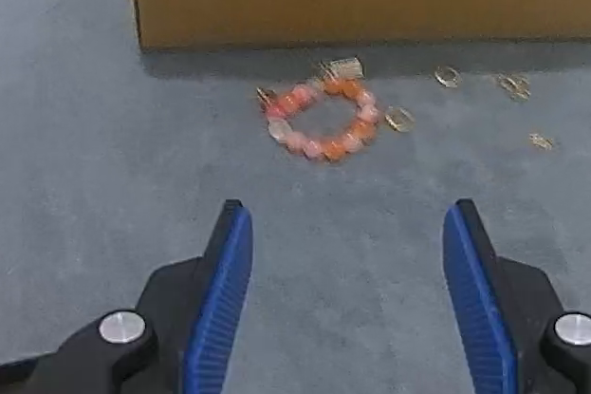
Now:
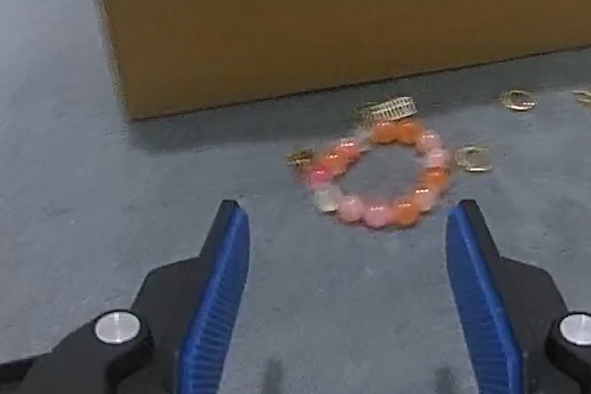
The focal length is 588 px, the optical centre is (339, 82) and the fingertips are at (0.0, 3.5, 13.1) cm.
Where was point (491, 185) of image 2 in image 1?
[405, 141]
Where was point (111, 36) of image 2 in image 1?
out of view
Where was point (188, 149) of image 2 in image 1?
[183, 79]
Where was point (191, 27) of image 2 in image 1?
out of view
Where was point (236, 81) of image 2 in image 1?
[227, 31]
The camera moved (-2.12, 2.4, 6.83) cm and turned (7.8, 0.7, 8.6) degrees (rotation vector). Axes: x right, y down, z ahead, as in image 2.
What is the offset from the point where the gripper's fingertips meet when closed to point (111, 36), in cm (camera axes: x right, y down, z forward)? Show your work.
Same point in image 1: out of view, so can't triangulate
Estimated depth ≈ 20.2 cm
Right of the camera ≈ -8.3 cm
Down from the camera ≈ -1.7 cm
From the fingertips = (right, down, depth) - fingertips = (-8.3, -1.7, 20.2) - (0.0, 3.5, 13.1) = (-8.3, -5.2, 7.1) cm
Is that point where the fingertips would close? no
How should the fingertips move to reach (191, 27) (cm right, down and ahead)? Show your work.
Same point in image 1: out of view, so can't triangulate
Estimated depth ≈ 20.9 cm
Right of the camera = (x - centre x) · depth / focal length = (191 - 339) · 20.9 / 588 = -5.3 cm
Down from the camera = (y - centre y) · depth / focal length = (27 - 82) · 20.9 / 588 = -2.0 cm
From the fingertips = (right, down, depth) - fingertips = (-5.3, -2.0, 20.9) - (0.0, 3.5, 13.1) = (-5.3, -5.5, 7.8) cm
Is that point where the fingertips would close? no
